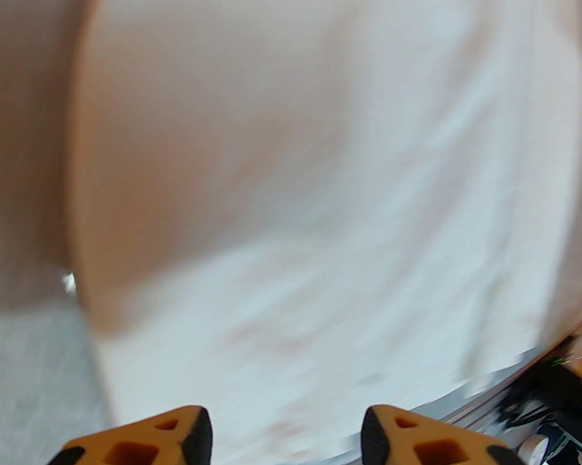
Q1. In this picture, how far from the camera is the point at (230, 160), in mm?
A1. It's 120 millimetres away.

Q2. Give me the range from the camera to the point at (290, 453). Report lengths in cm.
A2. Maybe 19 centimetres.

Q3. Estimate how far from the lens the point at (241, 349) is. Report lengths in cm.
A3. Roughly 15 centimetres.

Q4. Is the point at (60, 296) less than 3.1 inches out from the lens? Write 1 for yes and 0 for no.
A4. 0

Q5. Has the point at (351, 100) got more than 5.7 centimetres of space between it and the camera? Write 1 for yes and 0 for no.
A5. 1

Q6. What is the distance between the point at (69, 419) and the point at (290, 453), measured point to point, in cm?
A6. Straight line: 13 centimetres.

